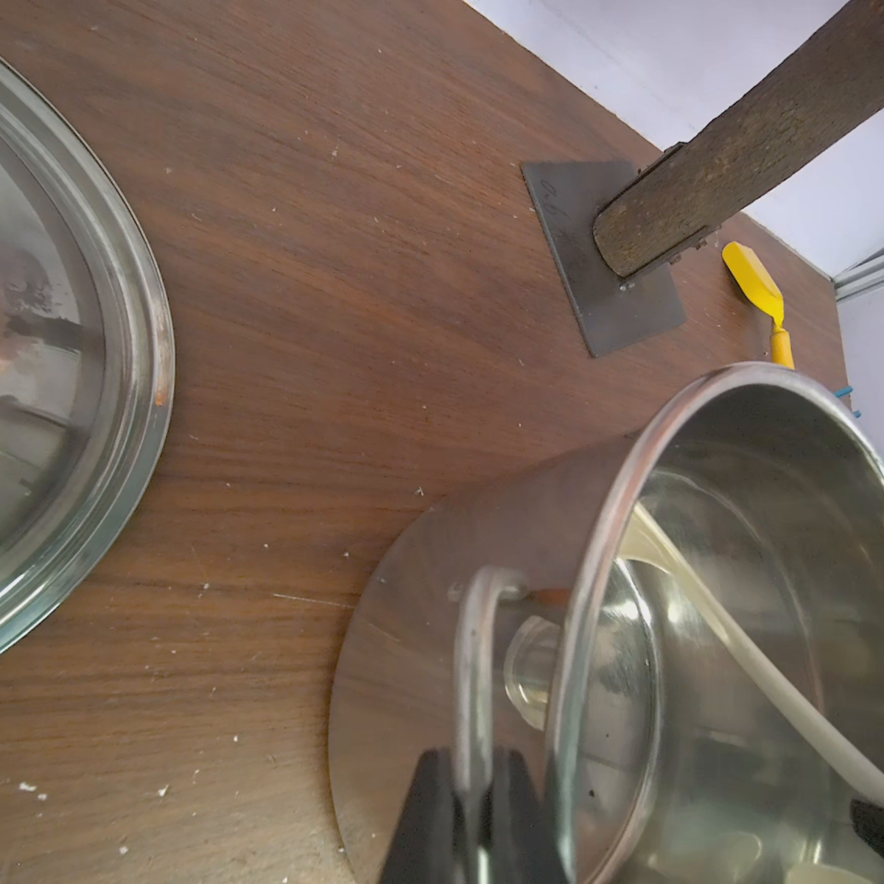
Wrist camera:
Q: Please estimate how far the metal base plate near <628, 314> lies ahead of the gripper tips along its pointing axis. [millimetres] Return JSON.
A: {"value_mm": 369}
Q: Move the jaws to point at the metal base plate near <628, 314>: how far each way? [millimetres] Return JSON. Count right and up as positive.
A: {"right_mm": 137, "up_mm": 4}
